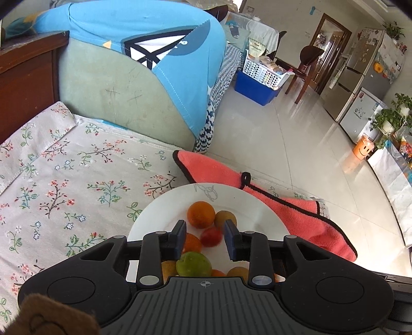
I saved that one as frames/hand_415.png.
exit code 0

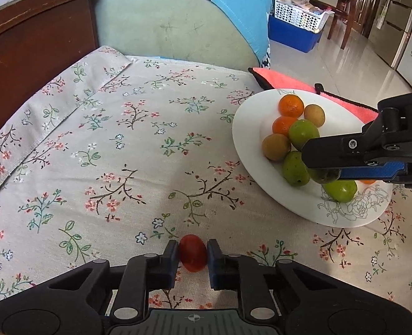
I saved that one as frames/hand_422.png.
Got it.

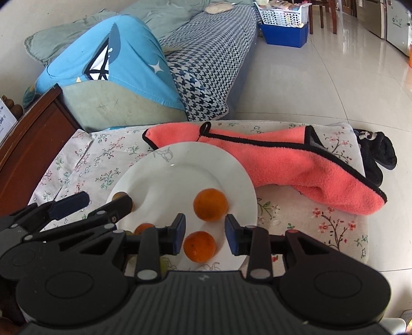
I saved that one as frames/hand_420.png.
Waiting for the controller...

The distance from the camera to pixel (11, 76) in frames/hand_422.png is 19.9 centimetres.
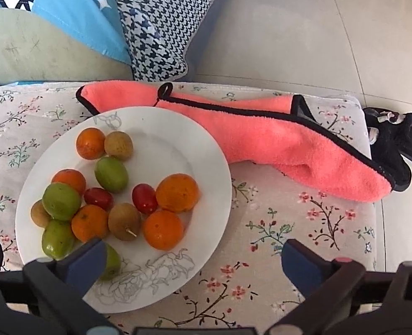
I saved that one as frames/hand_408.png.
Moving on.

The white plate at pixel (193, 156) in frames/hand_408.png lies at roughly 27.6 centimetres from the camera.
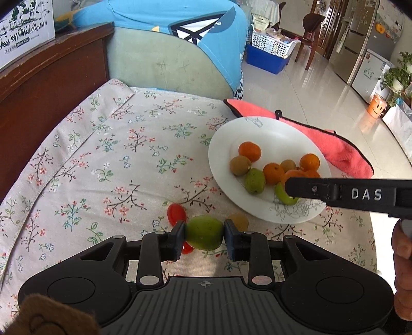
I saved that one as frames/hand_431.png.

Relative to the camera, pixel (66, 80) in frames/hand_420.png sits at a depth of 32.2 centimetres.
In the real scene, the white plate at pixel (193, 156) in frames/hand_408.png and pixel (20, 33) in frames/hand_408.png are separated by 31.8 centimetres, point to point.
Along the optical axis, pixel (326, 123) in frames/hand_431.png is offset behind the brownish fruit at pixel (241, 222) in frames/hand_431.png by 88.8 centimetres.
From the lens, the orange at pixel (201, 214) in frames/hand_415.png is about 20.6 centimetres away.
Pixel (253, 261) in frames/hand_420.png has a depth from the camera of 6.6 centimetres.
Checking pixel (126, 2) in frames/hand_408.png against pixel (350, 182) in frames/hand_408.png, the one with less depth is pixel (350, 182) in frames/hand_408.png.
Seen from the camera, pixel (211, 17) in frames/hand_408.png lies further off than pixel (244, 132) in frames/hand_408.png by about 67.5 centimetres.
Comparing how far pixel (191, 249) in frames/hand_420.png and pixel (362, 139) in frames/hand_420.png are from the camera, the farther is pixel (362, 139) in frames/hand_420.png.
